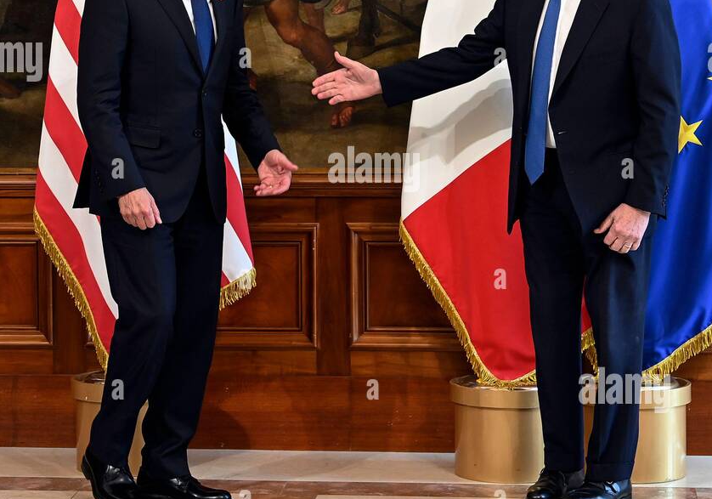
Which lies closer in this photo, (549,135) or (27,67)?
(549,135)

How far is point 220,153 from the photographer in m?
4.12

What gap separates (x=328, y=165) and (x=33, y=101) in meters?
1.24

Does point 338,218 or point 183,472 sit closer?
point 183,472

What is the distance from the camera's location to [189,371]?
13.7ft

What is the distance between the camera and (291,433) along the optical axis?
200 inches

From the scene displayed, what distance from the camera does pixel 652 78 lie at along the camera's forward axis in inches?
154

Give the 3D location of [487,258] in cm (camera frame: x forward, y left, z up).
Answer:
(470, -49, -3)

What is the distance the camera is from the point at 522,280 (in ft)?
15.3

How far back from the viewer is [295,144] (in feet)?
16.7

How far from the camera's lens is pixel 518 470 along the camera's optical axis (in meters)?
4.52

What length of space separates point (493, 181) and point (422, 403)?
38.7 inches

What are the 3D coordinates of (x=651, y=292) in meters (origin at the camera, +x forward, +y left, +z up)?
(4.59, -1.08, -0.16)

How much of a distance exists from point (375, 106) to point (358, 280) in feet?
2.32

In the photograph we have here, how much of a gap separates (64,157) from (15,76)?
62cm

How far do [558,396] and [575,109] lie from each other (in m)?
0.95

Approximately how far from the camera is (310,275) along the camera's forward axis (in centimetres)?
508

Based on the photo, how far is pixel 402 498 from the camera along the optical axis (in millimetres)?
4333

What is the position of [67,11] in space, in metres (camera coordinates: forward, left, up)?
(4.74, 1.09, 0.90)

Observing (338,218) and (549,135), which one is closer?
(549,135)

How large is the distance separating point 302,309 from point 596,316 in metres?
1.43
